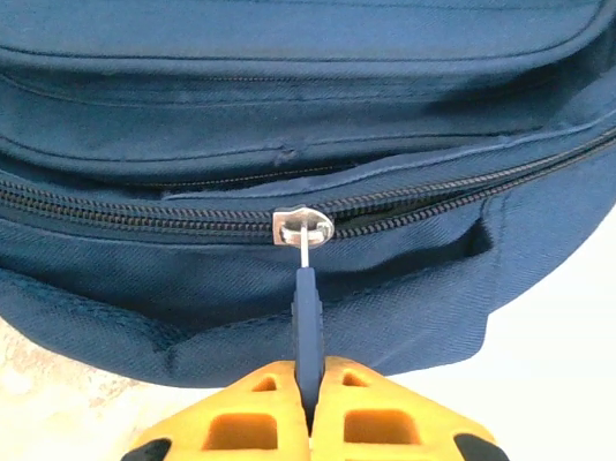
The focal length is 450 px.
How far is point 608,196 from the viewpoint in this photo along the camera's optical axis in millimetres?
142

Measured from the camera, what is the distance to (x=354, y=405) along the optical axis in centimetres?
7.3

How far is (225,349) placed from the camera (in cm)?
13.3

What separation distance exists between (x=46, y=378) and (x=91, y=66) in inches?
4.52

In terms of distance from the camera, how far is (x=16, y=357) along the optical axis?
16.7 centimetres

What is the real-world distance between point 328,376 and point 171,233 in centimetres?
6.0

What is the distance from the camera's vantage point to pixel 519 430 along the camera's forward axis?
180 mm

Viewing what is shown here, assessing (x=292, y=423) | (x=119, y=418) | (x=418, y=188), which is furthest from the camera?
(x=119, y=418)

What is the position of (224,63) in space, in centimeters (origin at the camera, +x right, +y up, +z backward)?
(-2.5, 5.0, -13.2)

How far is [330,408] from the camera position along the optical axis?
0.07m

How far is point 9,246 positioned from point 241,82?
0.08 meters

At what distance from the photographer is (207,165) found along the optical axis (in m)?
0.14

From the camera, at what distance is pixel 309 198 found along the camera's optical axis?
11.3 cm

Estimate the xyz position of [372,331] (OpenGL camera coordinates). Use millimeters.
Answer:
(17, -26, -118)

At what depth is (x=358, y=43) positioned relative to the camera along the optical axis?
0.14 m

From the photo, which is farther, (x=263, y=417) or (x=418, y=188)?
(x=418, y=188)

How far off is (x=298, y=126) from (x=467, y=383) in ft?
0.40

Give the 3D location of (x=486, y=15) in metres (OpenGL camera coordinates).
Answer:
(0.058, 0.070, -0.144)

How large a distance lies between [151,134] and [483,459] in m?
0.12

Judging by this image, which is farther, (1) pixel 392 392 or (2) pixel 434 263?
(2) pixel 434 263

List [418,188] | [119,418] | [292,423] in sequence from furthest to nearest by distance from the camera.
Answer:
[119,418], [418,188], [292,423]

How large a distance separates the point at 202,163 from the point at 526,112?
11.0cm

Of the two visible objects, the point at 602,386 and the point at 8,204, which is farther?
the point at 602,386
